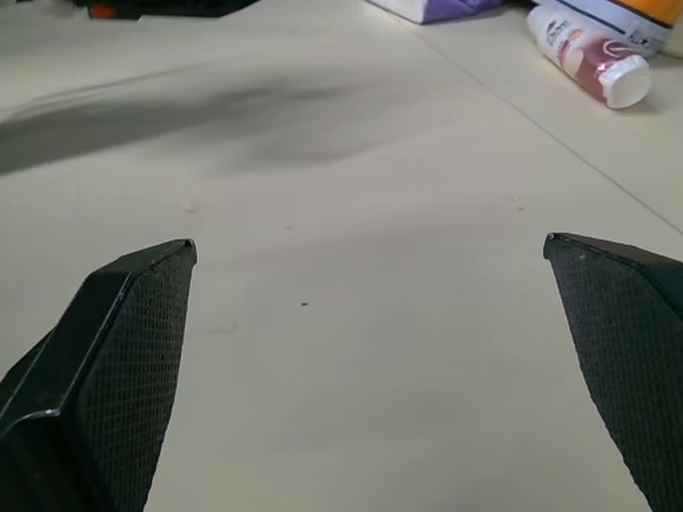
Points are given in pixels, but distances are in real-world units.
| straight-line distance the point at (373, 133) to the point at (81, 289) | 28.4 centimeters |
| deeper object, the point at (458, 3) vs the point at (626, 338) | The point at (458, 3) |
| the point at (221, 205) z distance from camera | 27.0 centimeters |
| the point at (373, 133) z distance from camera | 33.6 centimeters |
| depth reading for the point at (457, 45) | 46.6 centimeters |
